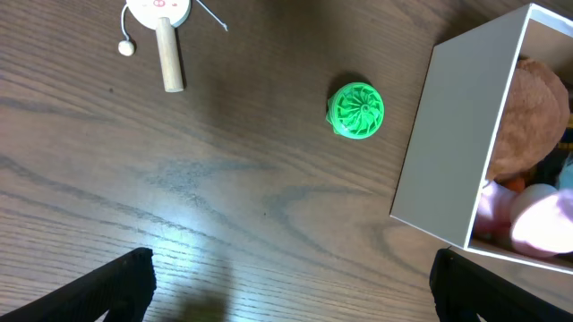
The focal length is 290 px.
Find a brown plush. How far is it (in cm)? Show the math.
Position in the image: (535, 112)
Endpoints: (520, 171), (549, 68)
Apparent size = √((549 − 520)² + (171 − 68)²) = 107 px
Physical size ≈ 9.1 cm
Distance = focal length × physical size / apparent size = 290 × 9.1 / 107 = 24.7 cm
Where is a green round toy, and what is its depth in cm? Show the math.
Position in the image: (354, 115)
Endpoints: (352, 137), (358, 82)
Apparent size = √((358 − 352)² + (137 − 82)²) = 55 px
Physical size ≈ 5.0 cm
Distance = focal length × physical size / apparent size = 290 × 5.0 / 55 = 26.4 cm
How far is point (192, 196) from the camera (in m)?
0.264
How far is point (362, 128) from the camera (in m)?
0.265
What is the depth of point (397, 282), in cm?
31.5
